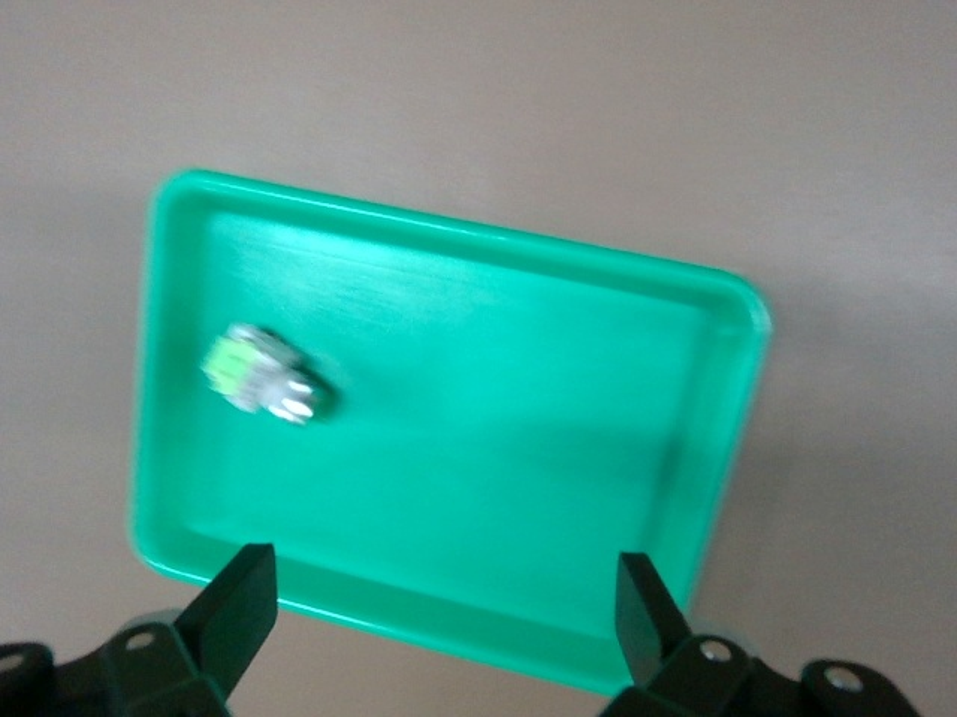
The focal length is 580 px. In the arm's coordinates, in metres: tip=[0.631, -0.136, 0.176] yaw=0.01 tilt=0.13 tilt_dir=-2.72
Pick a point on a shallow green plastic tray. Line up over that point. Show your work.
Shallow green plastic tray: at (536, 421)
Spot straight below the gripper: (503, 427)
Gap right in the image ~ 0.019 m
Gap up in the image ~ 0.004 m
Image right, in the arm's axes = (cos(yaw), sin(yaw)) = (cos(0.01), sin(0.01)) = (1.000, 0.010)
Image up, in the arm's axes = (-sin(yaw), cos(yaw)) = (-0.010, 1.000)
Move = gap right * image right + gap up * image up = 0.019 * (1.000, 0.010) + 0.004 * (-0.010, 1.000) = (0.019, 0.004) m
Goal = tip + move = (0.631, -0.136) + (0.019, 0.004) = (0.650, -0.132) m
Length of the move = sqrt(0.019**2 + 0.004**2) = 0.019 m
Lined up before moving (within 0.02 m)? 0.019 < 0.02, so yes
